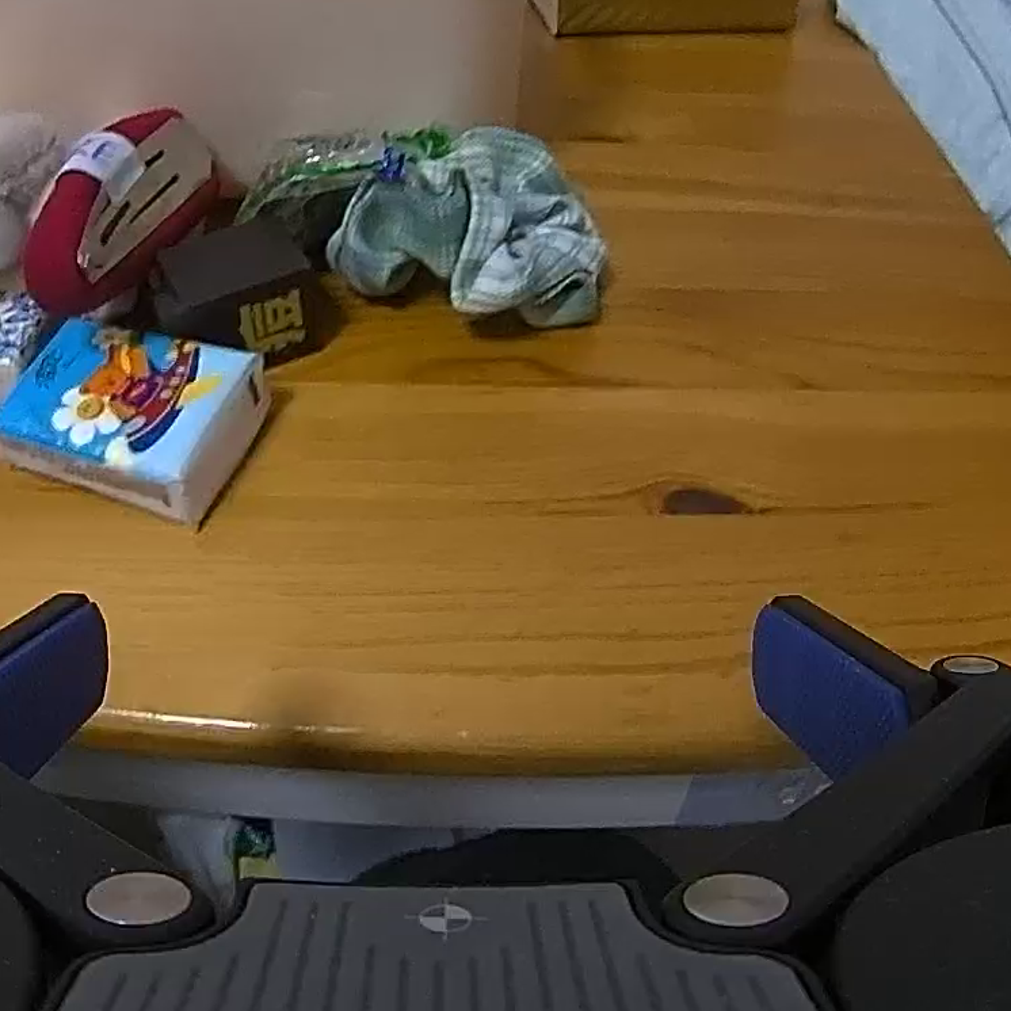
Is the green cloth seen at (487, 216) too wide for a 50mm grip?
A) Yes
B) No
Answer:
A) Yes
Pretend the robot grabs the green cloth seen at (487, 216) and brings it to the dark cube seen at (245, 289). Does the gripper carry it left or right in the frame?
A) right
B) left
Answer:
B) left
